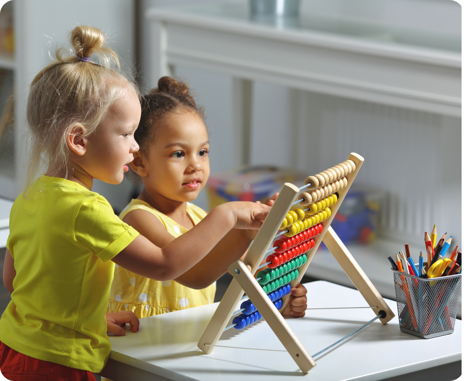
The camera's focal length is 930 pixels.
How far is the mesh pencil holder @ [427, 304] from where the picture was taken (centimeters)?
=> 138.2 cm
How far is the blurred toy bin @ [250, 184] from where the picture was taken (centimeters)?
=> 280.4 cm
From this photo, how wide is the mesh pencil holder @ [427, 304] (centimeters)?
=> 9.5 cm
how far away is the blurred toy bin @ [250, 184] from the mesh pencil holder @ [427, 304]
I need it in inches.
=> 57.2 in
